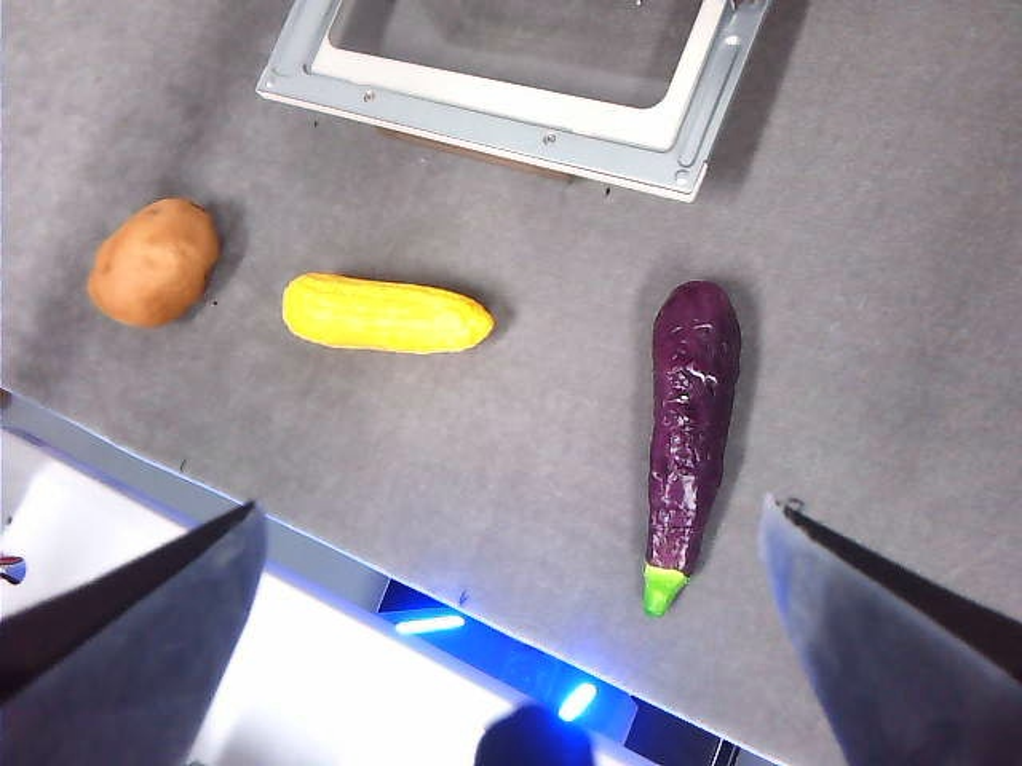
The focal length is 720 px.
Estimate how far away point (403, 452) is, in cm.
43.6
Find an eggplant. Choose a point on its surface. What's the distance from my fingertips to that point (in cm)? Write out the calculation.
Where the fingertips would meet: pixel (523, 519), depth ~ 13.4 cm
Eggplant: pixel (697, 335), depth ~ 34.8 cm
Forward = object depth - fingertip depth = 34.8 - 13.4 = 21.4 cm
Right of the fingertips ~ 8.4 cm
Down from the fingertips ~ -4.8 cm
Total distance = sqrt(forward**2 + right**2 + down**2) = sqrt(21.4**2 + 8.4**2 + (-4.8)**2) = 23.5 cm
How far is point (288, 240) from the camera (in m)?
0.487
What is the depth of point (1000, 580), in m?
0.329
